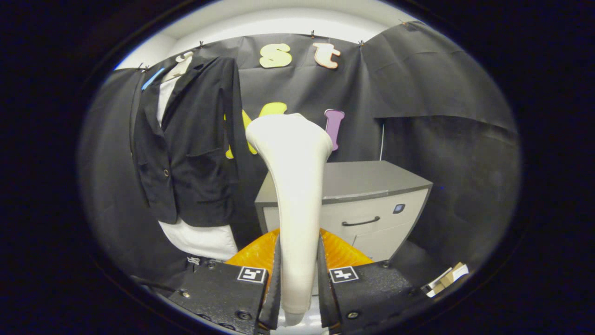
(1) Figure out whether the surface at (314, 116) or the surface at (277, 251) is nearer the camera.
Solution: the surface at (277, 251)
(2) Distance, the surface at (177, 179) to the surface at (390, 182)? No need to be exact.
Solution: Close to 26 inches.
(3) The surface at (231, 124) is how far from the camera? No need to be exact.
Solution: Roughly 15 inches.
